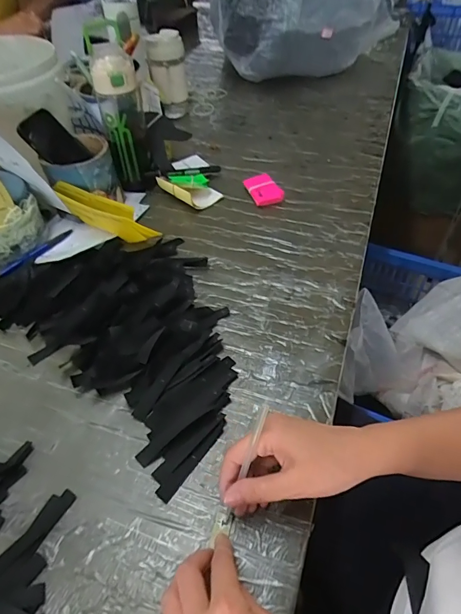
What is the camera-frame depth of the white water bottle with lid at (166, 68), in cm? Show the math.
Edge pixels: (162, 29), (174, 118)
Actual span across the line of sight ≈ 20.0 cm
Apparent span = √((174 - 162)² + (118 - 29)²) = 90 px
Focal length ≈ 400 px
Depth = focal length × actual span / apparent span = 400 × 20.0 / 90 = 88.9 cm
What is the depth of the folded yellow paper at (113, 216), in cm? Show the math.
Edge pixels: (53, 187), (161, 236)
Actual span across the line of sight ≈ 18.1 cm
Apparent span = √((161 - 53)² + (236 - 187)²) = 119 px
Depth = focal length × actual span / apparent span = 400 × 18.1 / 119 = 60.8 cm
